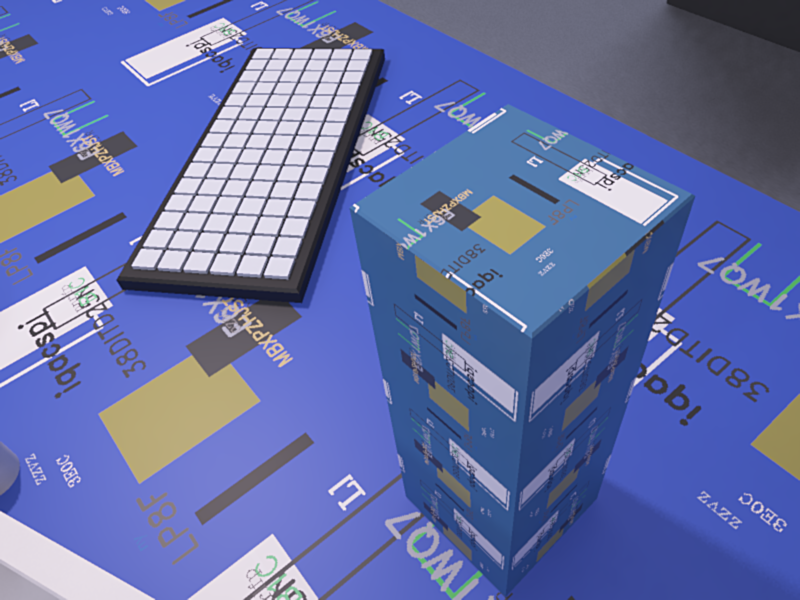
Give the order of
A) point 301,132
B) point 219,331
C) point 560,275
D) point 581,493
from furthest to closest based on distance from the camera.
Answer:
point 301,132, point 219,331, point 581,493, point 560,275

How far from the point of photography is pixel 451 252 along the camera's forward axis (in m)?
0.175

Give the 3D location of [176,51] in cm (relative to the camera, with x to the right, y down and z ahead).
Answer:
(-22.7, -25.3, 67.3)

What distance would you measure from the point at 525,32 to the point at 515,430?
6.451 feet

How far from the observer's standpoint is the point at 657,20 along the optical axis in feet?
6.308

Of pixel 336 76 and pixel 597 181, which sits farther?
pixel 336 76

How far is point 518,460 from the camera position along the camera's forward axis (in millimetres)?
203

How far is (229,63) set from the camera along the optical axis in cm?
64.7

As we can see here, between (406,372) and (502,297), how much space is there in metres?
0.079

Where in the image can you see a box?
(513, 326)

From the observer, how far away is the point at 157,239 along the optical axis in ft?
1.523

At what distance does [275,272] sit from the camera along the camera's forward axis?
0.433 meters

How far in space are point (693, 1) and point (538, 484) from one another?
2069 mm

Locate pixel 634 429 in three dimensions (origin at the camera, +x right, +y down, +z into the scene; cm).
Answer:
(12.6, 7.0, 35.6)

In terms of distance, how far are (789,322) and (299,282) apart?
0.299 meters

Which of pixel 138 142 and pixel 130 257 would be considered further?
pixel 138 142

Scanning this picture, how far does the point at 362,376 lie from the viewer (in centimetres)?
39.4

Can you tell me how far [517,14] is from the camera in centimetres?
201.9
